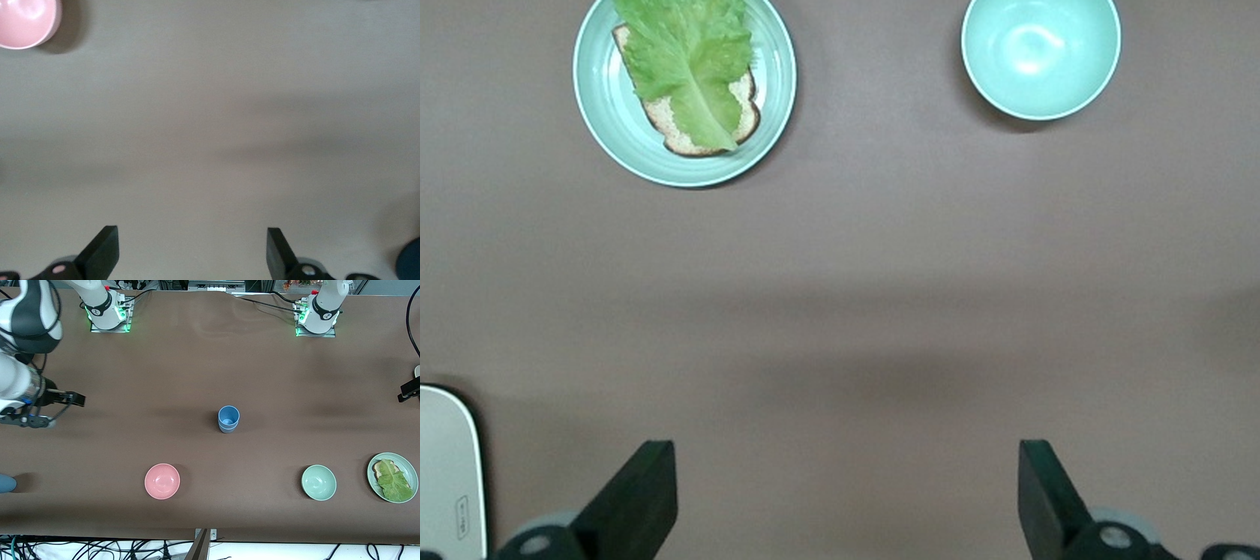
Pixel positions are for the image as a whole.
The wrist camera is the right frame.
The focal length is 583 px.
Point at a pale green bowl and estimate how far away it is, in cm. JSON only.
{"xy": [1043, 39], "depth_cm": 53.2}
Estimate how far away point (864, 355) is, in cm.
57.2
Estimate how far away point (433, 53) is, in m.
0.54
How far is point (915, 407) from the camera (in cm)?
57.8
